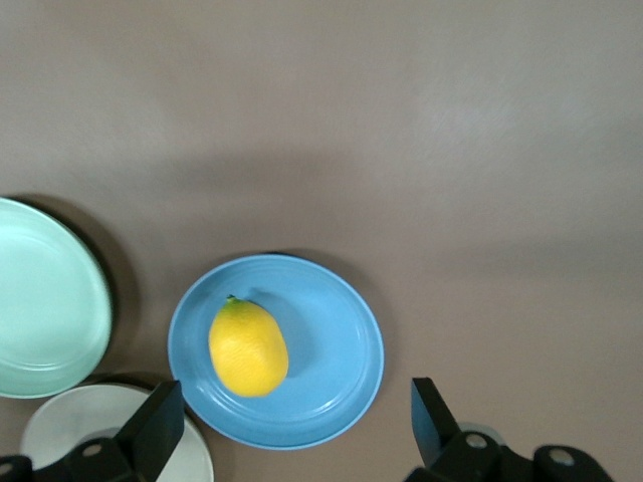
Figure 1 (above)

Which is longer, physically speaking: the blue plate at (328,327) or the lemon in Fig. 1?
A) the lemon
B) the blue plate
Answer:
B
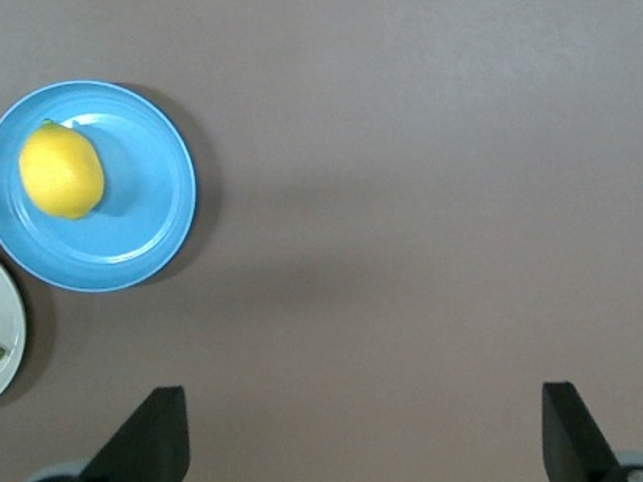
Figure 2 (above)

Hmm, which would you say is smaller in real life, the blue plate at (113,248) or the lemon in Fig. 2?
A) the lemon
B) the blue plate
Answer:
A
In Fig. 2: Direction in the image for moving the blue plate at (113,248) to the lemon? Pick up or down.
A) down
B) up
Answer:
B
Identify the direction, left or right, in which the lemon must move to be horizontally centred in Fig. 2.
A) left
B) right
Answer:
B
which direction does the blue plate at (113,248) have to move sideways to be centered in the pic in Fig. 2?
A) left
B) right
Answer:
B
